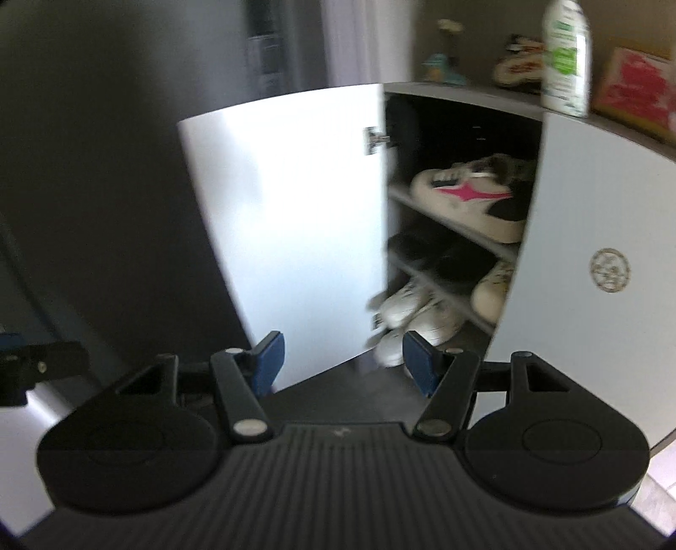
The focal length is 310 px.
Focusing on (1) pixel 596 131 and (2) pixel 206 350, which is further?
(2) pixel 206 350

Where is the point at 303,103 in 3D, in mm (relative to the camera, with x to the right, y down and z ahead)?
(-68, -268, 444)

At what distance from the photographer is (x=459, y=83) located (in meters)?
0.485

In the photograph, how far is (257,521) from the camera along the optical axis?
35mm

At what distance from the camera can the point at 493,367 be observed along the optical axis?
0.266ft

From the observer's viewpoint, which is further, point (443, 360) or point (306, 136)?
point (306, 136)

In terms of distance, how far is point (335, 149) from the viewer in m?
0.510

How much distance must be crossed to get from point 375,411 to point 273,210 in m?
0.719

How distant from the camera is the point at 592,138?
24.1 cm

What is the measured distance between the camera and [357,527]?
0.034 metres

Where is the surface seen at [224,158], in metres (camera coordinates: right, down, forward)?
(-0.190, -0.178, 0.440)

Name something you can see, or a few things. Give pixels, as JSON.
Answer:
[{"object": "pale clog", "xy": [489, 292]}, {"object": "small round sticker", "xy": [609, 269]}, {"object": "pink star", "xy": [468, 195]}]

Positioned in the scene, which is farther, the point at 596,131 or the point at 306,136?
the point at 306,136

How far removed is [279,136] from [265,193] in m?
0.097

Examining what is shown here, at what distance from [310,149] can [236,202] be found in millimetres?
150

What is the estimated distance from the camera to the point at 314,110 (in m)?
0.457

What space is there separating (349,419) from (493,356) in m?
0.575

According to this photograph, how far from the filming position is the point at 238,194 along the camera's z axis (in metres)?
0.482
